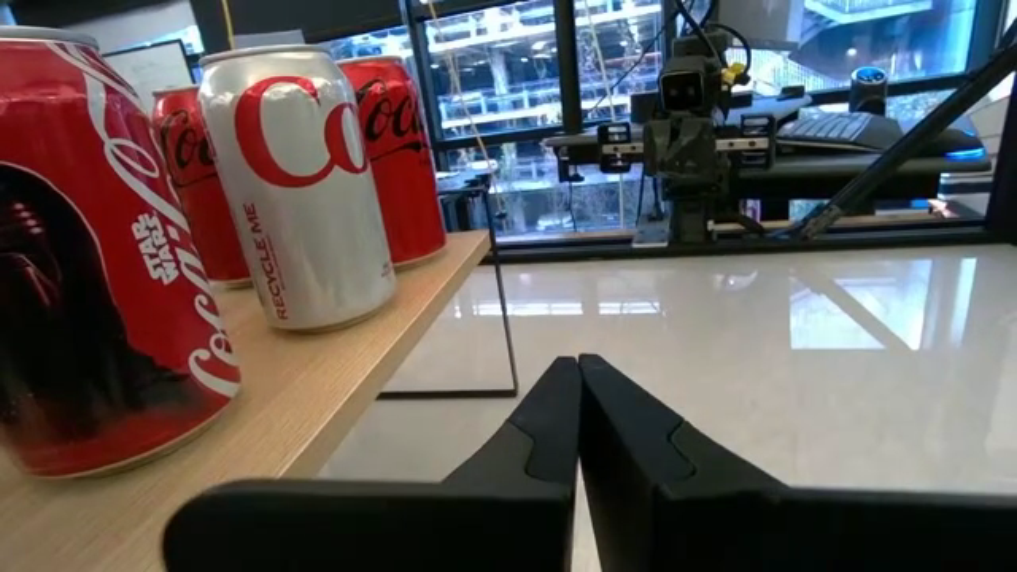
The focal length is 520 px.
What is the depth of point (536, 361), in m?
0.494
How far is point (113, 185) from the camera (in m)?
0.138
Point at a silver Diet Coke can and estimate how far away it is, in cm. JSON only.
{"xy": [277, 97], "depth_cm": 20.0}
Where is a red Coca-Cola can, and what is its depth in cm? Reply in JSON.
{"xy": [118, 371], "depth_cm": 14.3}
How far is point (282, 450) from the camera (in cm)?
15.1
